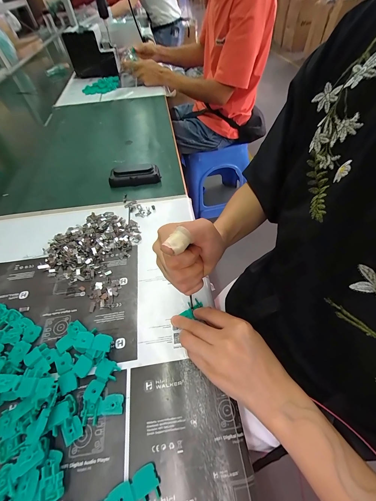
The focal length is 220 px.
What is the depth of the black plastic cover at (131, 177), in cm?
48.8
